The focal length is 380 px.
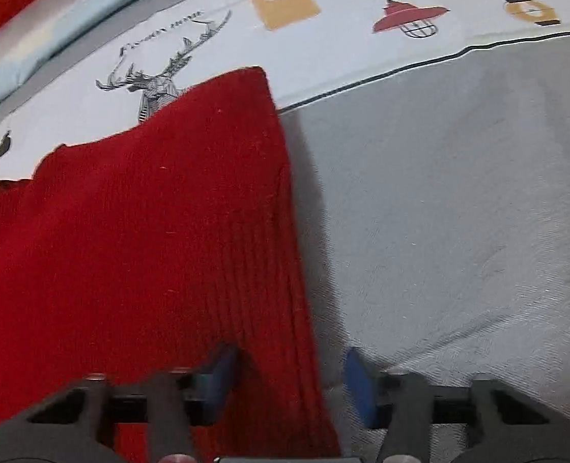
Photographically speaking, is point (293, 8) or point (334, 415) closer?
point (334, 415)

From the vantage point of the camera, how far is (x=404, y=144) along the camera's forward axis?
23.8 centimetres

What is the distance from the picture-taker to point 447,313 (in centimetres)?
18.1

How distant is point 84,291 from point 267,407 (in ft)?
0.406

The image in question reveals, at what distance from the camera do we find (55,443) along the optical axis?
0.053 m

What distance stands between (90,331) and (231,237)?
9.1 cm

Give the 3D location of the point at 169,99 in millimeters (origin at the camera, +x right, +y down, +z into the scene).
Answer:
(-110, -128, 339)

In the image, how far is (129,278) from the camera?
0.182m

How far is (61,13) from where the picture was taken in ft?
1.954

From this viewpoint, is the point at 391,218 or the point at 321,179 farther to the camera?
the point at 321,179

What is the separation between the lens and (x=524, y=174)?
20.2 cm

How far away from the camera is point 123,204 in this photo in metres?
0.211

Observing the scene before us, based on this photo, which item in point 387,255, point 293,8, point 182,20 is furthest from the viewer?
point 182,20

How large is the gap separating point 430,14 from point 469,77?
0.100 metres

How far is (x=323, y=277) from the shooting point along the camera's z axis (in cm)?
21.2

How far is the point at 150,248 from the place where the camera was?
184mm

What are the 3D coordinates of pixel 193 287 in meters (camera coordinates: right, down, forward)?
(-0.041, 0.025, 0.165)

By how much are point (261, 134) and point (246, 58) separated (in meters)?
0.179

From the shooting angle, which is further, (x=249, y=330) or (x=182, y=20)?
(x=182, y=20)

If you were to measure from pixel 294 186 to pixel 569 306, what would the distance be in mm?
183

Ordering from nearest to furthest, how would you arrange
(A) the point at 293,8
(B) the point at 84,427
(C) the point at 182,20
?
(B) the point at 84,427 < (A) the point at 293,8 < (C) the point at 182,20

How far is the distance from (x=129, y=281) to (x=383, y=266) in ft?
0.444

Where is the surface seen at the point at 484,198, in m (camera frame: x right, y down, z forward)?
(0.118, -0.022, 0.204)
